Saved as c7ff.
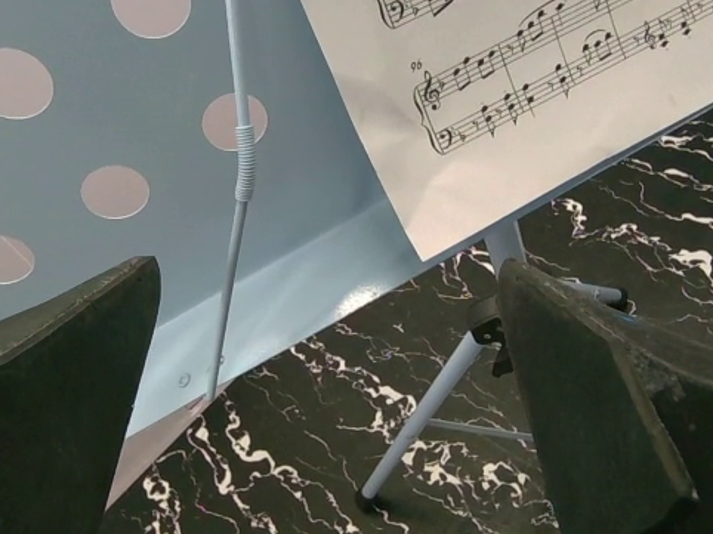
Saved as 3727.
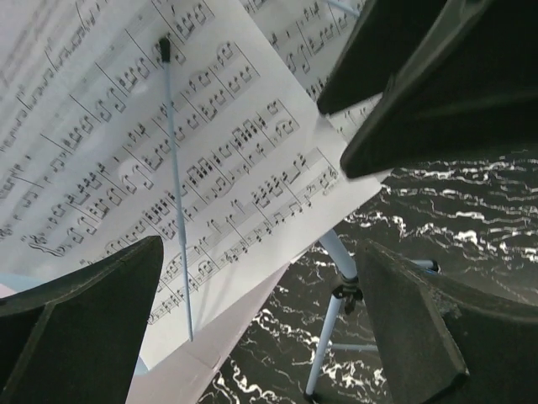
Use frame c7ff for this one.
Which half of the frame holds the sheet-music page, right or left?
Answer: right
